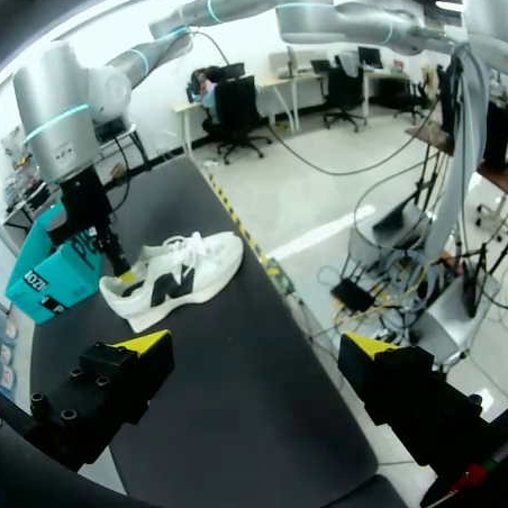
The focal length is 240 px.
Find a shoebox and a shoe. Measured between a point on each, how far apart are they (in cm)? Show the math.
Shoebox: at (59, 269), depth ≈ 41.1 cm
Shoe: at (186, 271), depth ≈ 41.6 cm
Gap across the image ≈ 33.7 cm
Depth gap = 41.6 − 41.1 = 0.5 cm
Straight-line distance = √(gap across the image² + depth gap²) = √(33.7² + 0.5²) = 33.7 cm
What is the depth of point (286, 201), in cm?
189.4
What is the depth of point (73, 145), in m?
0.21
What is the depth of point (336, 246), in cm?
147.2
